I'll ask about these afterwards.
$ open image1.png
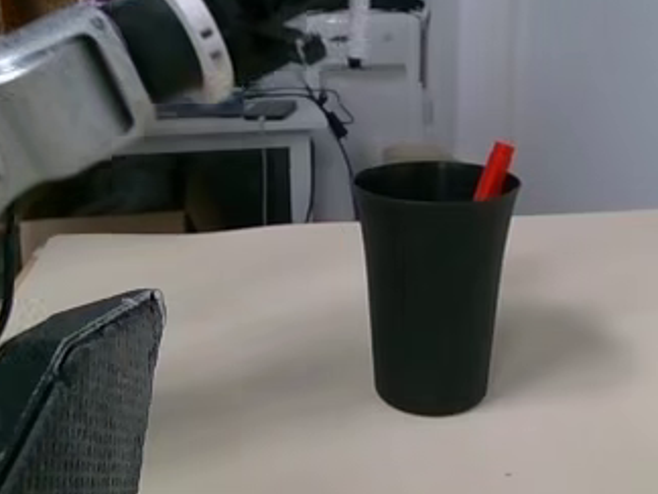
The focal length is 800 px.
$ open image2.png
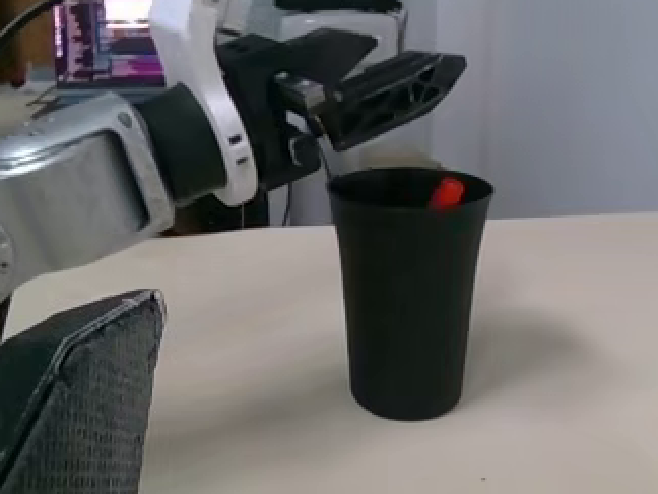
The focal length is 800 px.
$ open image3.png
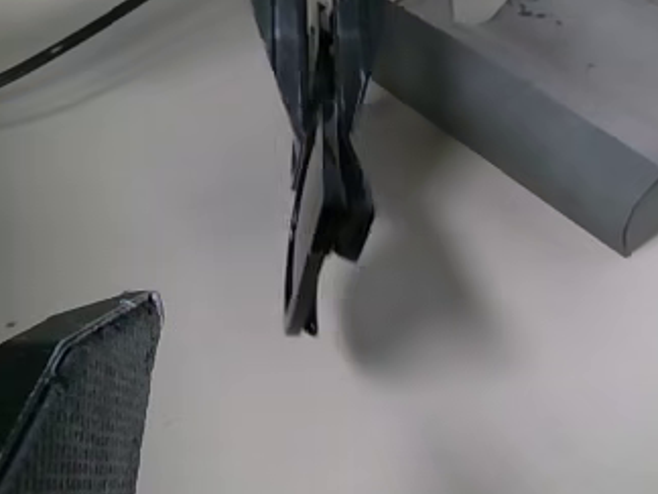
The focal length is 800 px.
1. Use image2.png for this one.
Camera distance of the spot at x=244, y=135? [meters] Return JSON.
{"estimate_m": 0.320}
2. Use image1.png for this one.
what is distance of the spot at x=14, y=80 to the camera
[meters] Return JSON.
{"estimate_m": 0.299}
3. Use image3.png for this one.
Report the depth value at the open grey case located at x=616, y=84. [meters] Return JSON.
{"estimate_m": 0.324}
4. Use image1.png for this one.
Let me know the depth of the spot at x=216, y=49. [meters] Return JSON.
{"estimate_m": 0.325}
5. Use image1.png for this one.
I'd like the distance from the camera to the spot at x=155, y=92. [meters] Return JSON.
{"estimate_m": 0.328}
